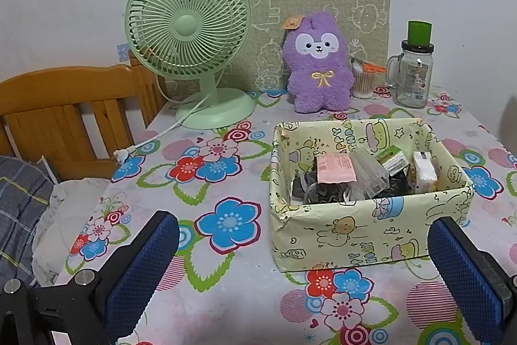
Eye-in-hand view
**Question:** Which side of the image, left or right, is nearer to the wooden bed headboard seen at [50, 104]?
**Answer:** left

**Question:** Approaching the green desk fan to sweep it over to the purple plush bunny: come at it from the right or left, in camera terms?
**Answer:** left

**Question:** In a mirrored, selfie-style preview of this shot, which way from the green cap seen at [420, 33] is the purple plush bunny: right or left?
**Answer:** right

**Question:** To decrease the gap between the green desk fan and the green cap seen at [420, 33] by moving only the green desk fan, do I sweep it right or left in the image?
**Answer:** right

